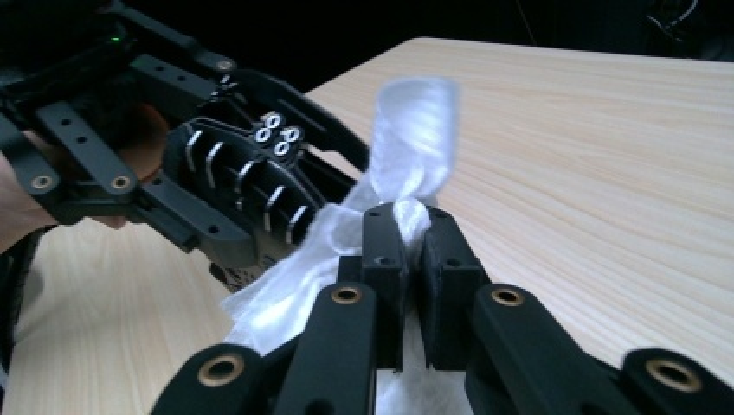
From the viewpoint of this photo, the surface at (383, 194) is 4.3 inches away.
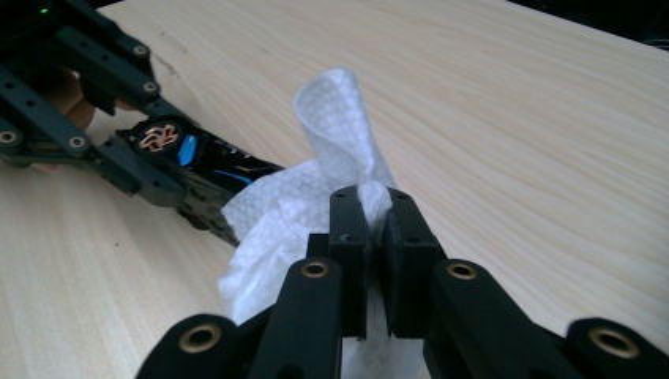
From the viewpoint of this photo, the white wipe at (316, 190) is 5.0 inches away.
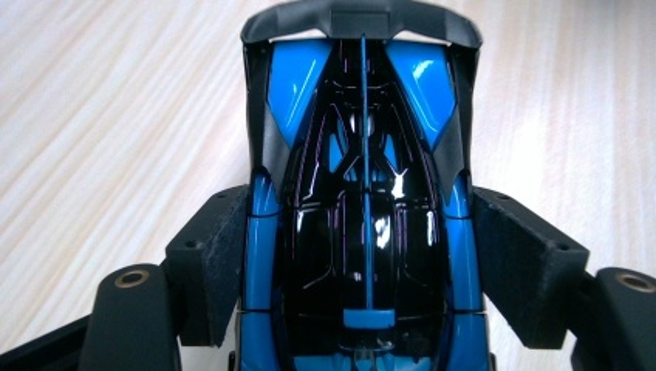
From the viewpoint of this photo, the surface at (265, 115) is 3.3 inches away.
